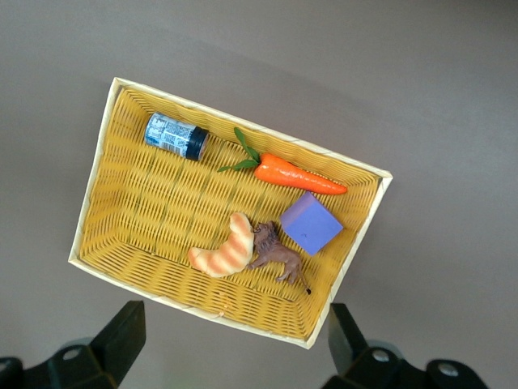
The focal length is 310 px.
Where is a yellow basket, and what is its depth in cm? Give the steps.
Position in the image: (90, 203)
Edges: (91, 172), (349, 263)
Apparent span = sqrt((349 - 91)^2 + (263 - 172)^2) = 274 px
True span ≈ 38.3 cm
Distance from the camera = focal length * true span / apparent span = 310 * 38.3 / 274 = 43.3 cm
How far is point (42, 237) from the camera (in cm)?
51.7
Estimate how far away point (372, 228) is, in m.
0.50
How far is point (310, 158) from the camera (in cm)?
43.6
